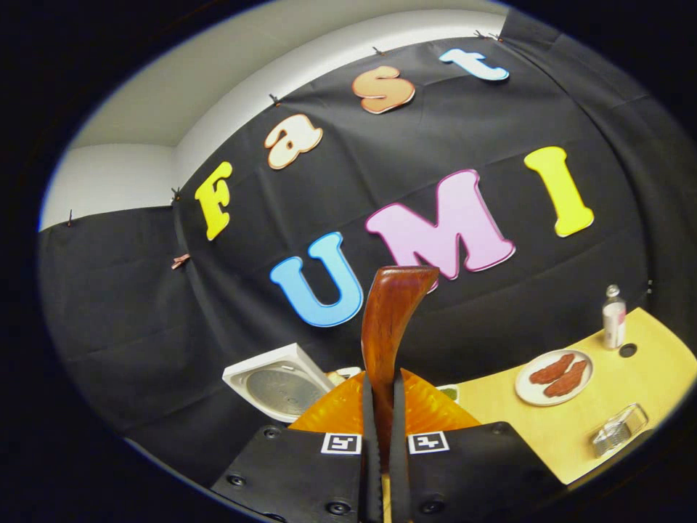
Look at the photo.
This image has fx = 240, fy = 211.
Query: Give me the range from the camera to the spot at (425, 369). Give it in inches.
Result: 26.5 inches.
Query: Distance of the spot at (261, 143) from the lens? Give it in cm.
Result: Maybe 81.1 centimeters.
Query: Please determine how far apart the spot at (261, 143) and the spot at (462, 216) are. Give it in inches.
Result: Roughly 33.3 inches.
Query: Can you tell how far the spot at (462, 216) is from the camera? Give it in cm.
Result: About 56.8 centimeters from the camera.
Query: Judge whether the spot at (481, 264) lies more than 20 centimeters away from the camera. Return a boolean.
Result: True
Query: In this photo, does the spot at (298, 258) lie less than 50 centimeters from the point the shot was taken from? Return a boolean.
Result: False
